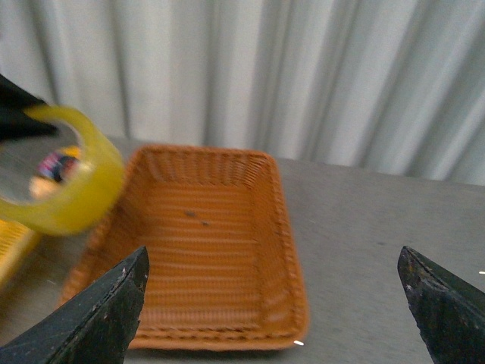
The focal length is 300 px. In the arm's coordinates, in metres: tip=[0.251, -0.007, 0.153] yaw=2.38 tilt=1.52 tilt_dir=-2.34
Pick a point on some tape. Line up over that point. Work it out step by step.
Tape: pixel (70, 210)
Going straight down, the gripper lands: below the picture
Error right in the picture ≈ -0.139 m
Error up in the picture ≈ 0.121 m
Picture right, in the arm's axes = (cos(yaw), sin(yaw)) = (cos(2.38), sin(2.38)) = (-0.724, 0.690)
Picture up, in the arm's axes = (-sin(yaw), cos(yaw)) = (-0.690, -0.724)
Move = error right × picture right + error up × picture up = -0.139 × (-0.724, 0.690) + 0.121 × (-0.690, -0.724) = (0.017, -0.184) m
Target = tip + move = (0.251, -0.007) + (0.017, -0.184) = (0.268, -0.191) m
Distance to move = √(0.017² + (-0.184)²) = 0.185 m
Lined up to begin with (within 0.02 m)? 0.185 ≥ 0.02, so no
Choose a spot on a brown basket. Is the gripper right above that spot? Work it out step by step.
Brown basket: pixel (204, 208)
Going straight down, the gripper lands: below the picture
Error right in the picture ≈ -0.045 m
Error up in the picture ≈ 0.322 m
Picture right, in the arm's axes = (cos(yaw), sin(yaw)) = (cos(2.38), sin(2.38)) = (-0.724, 0.690)
Picture up, in the arm's axes = (-sin(yaw), cos(yaw)) = (-0.690, -0.724)
Move = error right × picture right + error up × picture up = -0.045 × (-0.724, 0.690) + 0.322 × (-0.690, -0.724) = (-0.190, -0.264) m
Target = tip + move = (0.251, -0.007) + (-0.190, -0.264) = (0.061, -0.271) m
Distance to move = √((-0.190)² + (-0.264)²) = 0.325 m
Lined up (within 0.02 m)? 0.325 ≥ 0.02, so no
